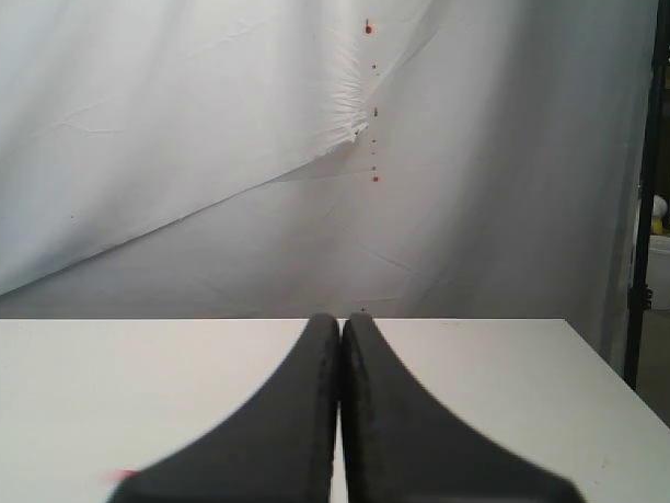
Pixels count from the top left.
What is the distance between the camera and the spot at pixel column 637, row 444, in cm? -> 48.1
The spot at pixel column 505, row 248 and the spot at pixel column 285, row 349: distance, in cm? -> 51.3
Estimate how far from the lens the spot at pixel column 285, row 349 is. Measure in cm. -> 63.6
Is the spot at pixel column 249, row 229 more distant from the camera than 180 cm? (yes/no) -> no
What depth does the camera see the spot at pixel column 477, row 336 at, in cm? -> 67.0
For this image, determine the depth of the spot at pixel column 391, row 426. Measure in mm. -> 73
